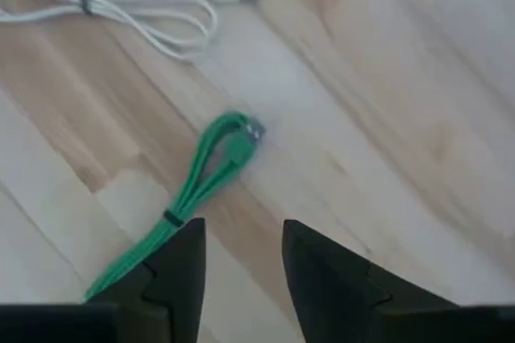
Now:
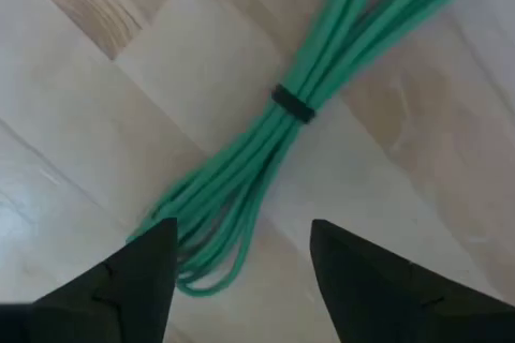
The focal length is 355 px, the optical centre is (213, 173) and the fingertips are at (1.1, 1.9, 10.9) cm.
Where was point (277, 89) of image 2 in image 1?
[165, 211]
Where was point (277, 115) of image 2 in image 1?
[164, 222]
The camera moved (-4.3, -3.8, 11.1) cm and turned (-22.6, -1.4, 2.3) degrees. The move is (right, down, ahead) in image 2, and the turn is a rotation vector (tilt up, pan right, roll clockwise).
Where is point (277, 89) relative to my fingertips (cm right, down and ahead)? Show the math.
In image 1: (165, 211)
Lens distortion: small
With the camera's turn undone = (165, 211) rotated by (22.6, 1.4, -2.3) degrees = (171, 70)
Shift in x = 171 − 277 = -106 px
Pixels from centre = 171 − 213 = -42 px
Depth = (focal length × move right − pixels from centre × move ahead) ÷ shift = (355 × (-4.3) − (-42) × 11.1) ÷ (-106) = (-1526.5 − (-466.2)) ÷ (-106) = -1060.3 ÷ (-106) = 10.0 cm
Right of the camera = (x − centre x) × depth ÷ focal length = (277 − 213) × 10.0 ÷ 355 = 1.8 cm
Down from the camera = (y − centre y) × depth ÷ focal length = (89 − 173) × 10.0 ÷ 355 = -2.4 cm
Offset = (right, down, depth) − fingertips = (1.8, -2.4, 10.0) − (1.1, 1.9, 10.9) = (0.7, -4.3, -0.9) cm
Is that point where the fingertips would close? no
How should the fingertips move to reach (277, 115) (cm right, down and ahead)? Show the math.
In image 1: (164, 222)
Lens distortion: small
With the camera's turn undone = (164, 222) rotated by (22.6, 1.4, -2.3) degrees = (171, 82)
Shift in x = 171 − 277 = -106 px
Pixels from centre = 171 − 213 = -42 px
Depth = (focal length × move right − pixels from centre × move ahead) ÷ shift = (355 × (-4.3) − (-42) × 11.1) ÷ (-106) = (-1526.5 − (-466.2)) ÷ (-106) = -1060.3 ÷ (-106) = 10.0 cm
Right of the camera = (x − centre x) × depth ÷ focal length = (277 − 213) × 10.0 ÷ 355 = 1.8 cm
Down from the camera = (y − centre y) × depth ÷ focal length = (115 − 173) × 10.0 ÷ 355 = -1.6 cm
Offset = (right, down, depth) − fingertips = (1.8, -1.6, 10.0) − (1.1, 1.9, 10.9) = (0.7, -3.5, -0.9) cm
Is that point where the fingertips would close? no
